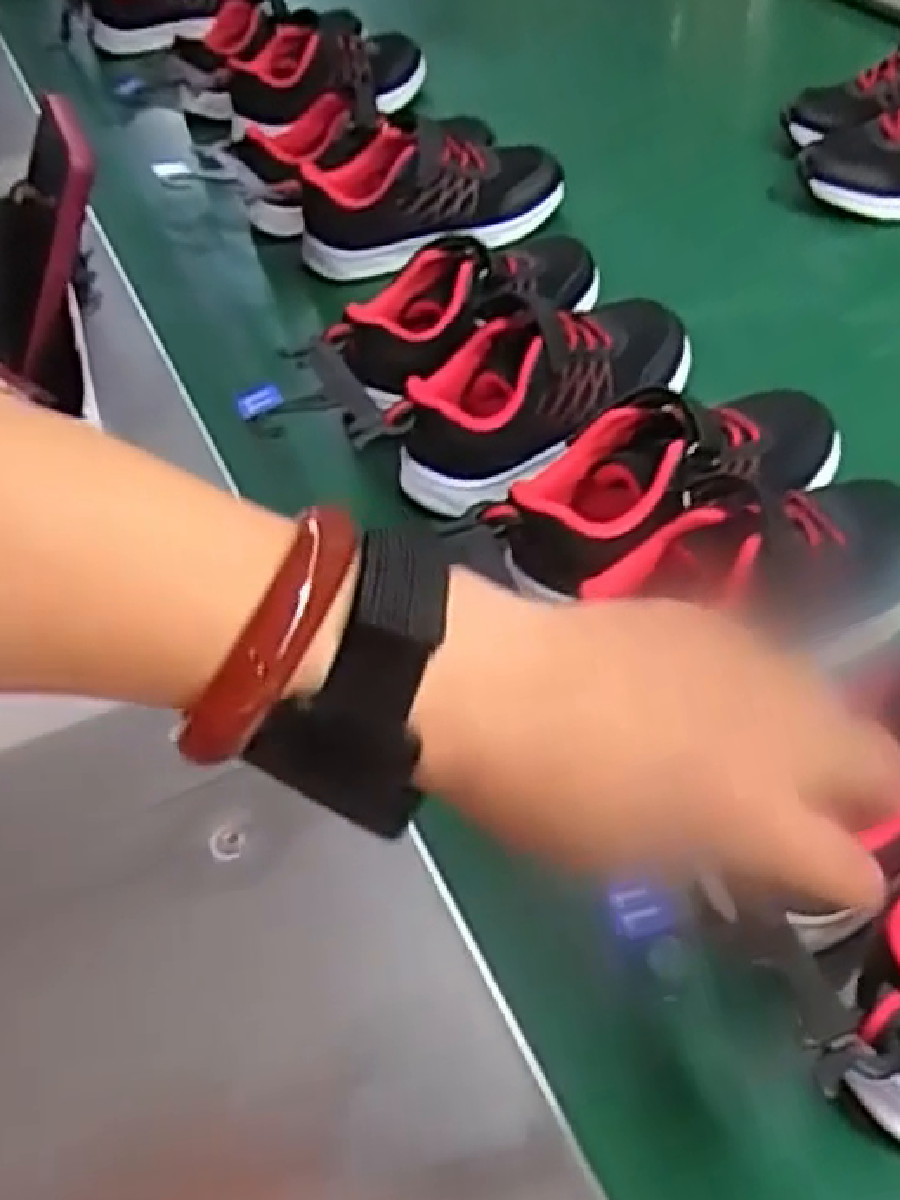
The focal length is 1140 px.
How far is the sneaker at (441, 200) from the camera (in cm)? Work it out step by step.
Opposite edges: (301, 234), (562, 167)
Real size across the view ≈ 19.4 cm
Apparent size = √((562 - 301)² + (234 - 167)²) = 269 px
Distance = focal length · real size / apparent size = 1140 · 19.4 / 269 = 82.2 cm
